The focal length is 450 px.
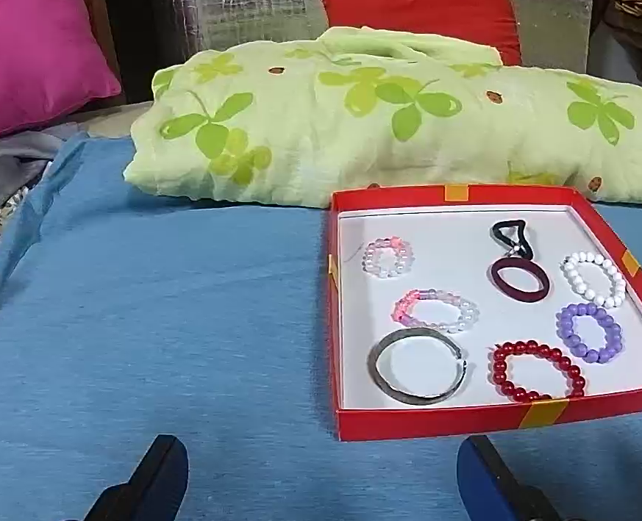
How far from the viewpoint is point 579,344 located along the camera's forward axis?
0.285 metres

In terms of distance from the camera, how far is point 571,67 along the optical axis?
0.906 meters

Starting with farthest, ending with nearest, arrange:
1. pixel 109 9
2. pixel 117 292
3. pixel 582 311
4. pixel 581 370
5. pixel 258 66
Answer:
pixel 109 9 → pixel 258 66 → pixel 117 292 → pixel 582 311 → pixel 581 370

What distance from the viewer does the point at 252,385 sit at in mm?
298

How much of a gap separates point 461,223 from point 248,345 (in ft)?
0.789

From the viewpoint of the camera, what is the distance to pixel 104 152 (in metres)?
0.604

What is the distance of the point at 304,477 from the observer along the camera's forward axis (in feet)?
0.781

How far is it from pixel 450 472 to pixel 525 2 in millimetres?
1038

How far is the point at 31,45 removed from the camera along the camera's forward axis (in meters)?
0.609

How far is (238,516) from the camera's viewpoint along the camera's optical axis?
0.220m

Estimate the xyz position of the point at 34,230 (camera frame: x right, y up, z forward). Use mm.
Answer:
(-385, 53, 522)

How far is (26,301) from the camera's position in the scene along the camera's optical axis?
40.9 cm

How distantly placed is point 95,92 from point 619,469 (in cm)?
86.2

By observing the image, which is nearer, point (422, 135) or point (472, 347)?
point (472, 347)

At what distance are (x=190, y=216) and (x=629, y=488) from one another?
49.4 centimetres

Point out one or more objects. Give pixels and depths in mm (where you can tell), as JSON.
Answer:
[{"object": "red tray", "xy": [517, 414], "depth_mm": 236}, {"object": "black cord", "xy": [501, 228]}, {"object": "silver bangle", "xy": [417, 367]}, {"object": "red bead bracelet", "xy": [537, 371]}, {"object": "green clover pillow", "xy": [423, 136], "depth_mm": 450}]

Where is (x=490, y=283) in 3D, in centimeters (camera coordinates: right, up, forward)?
(14.0, -1.6, 35.6)

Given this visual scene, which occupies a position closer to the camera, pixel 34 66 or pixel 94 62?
pixel 34 66
